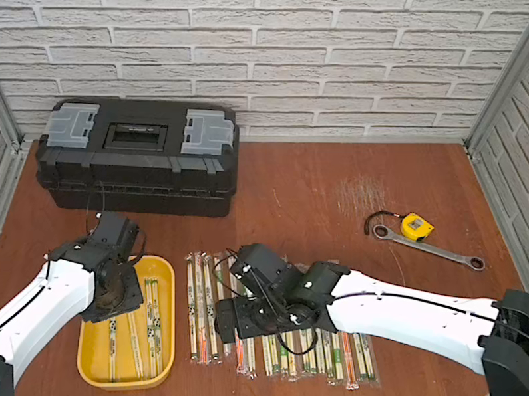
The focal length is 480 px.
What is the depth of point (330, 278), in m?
0.616
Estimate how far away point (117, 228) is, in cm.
71.3
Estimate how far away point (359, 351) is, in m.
0.889
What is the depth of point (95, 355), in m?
0.880
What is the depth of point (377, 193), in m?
1.126
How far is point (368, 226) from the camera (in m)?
1.065
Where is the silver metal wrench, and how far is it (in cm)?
(384, 232), 105.3 cm
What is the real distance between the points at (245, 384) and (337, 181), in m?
0.527
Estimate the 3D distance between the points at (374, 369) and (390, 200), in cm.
40.0
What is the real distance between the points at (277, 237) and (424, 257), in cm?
31.2
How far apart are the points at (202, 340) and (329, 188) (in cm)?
47.3
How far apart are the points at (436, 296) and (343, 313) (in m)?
0.105
